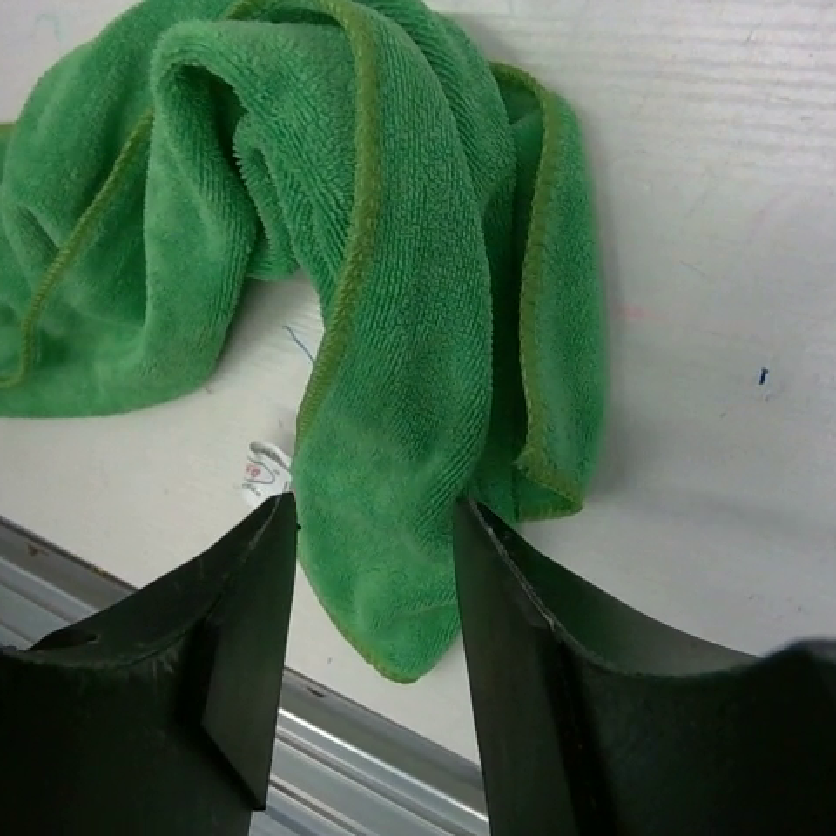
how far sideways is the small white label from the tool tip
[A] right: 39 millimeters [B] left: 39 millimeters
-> [B]
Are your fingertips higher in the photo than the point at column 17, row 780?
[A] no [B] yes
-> [B]
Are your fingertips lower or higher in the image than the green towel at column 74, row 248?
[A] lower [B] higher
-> [A]
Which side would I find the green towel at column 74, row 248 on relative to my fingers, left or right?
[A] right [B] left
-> [B]
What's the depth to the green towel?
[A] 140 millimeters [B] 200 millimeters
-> [B]
